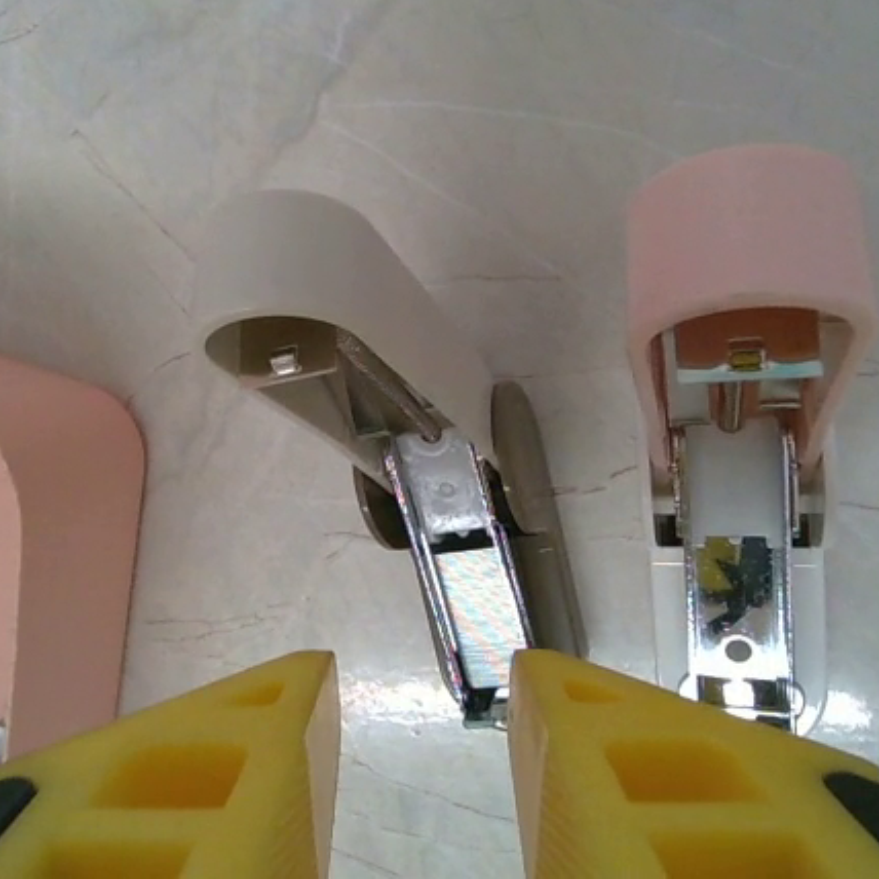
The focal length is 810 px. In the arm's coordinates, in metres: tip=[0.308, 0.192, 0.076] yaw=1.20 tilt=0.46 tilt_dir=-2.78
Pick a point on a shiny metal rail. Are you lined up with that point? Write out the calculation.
Shiny metal rail: at (459, 594)
Going straight down, the gripper lands at: (503, 565)
Offset right in the image: about -0.008 m
Offset up in the image: about -0.006 m
Image right, in the arm's axes = (cos(yaw), sin(yaw)) = (cos(1.20), sin(1.20)) = (0.362, 0.932)
Image up, in the arm's axes = (-sin(yaw), cos(yaw)) = (-0.932, 0.362)
Move = offset right * image right + offset up * image up = -0.008 * (0.362, 0.932) + (-0.006) * (-0.932, 0.362) = (0.003, -0.010) m
Goal = tip + move = (0.308, 0.192) + (0.003, -0.010) = (0.311, 0.182) m
Length of the move = sqrt(0.003^2 + (-0.010)^2) = 0.010 m
Lined up (within 0.02 m)? 0.010 < 0.02, so yes
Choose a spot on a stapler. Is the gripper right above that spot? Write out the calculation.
Stapler: at (346, 286)
Going straight down, the gripper lands at: (503, 565)
Offset right in the image: about -0.007 m
Offset up in the image: about 0.046 m
Image right, in the arm's axes = (cos(yaw), sin(yaw)) = (cos(1.20), sin(1.20)) = (0.362, 0.932)
Image up, in the arm's axes = (-sin(yaw), cos(yaw)) = (-0.932, 0.362)
Move = offset right * image right + offset up * image up = -0.007 * (0.362, 0.932) + 0.046 * (-0.932, 0.362) = (-0.045, 0.010) m
Goal = tip + move = (0.308, 0.192) + (-0.045, 0.010) = (0.263, 0.202) m
Length of the move = sqrt((-0.045)^2 + 0.010^2) = 0.046 m
Lined up (within 0.02 m)? 0.046 >= 0.02, so no
